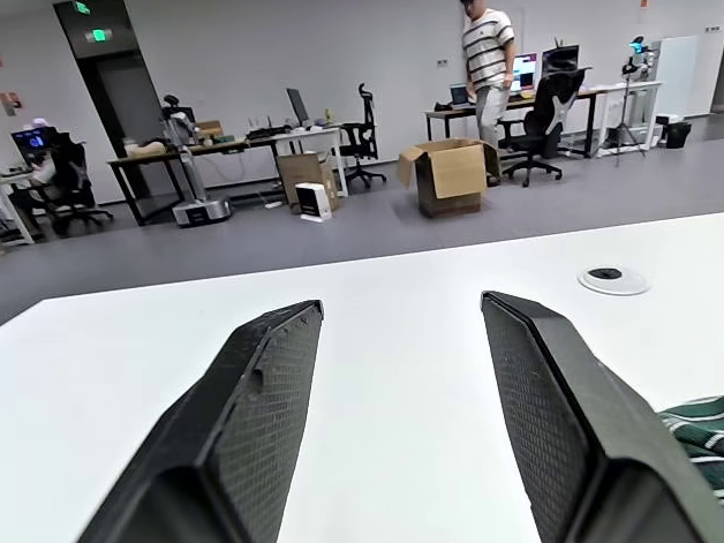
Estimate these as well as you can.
- measured depth of the point at <467, 530>: 18.0 centimetres
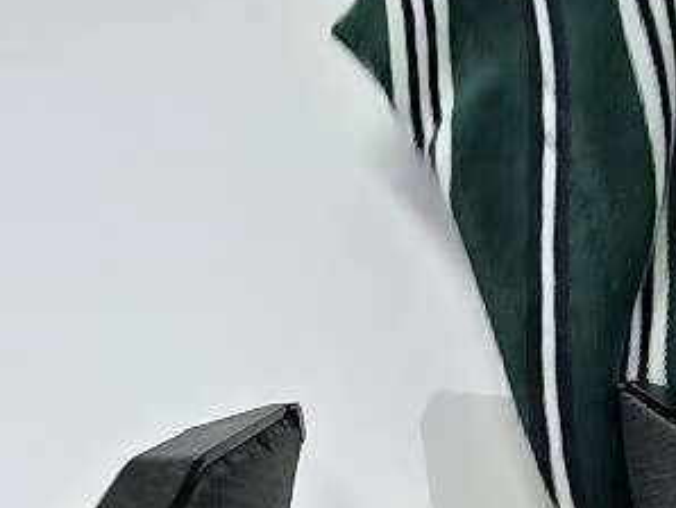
- measured depth of the point at <640, 497>: 7.8 centimetres
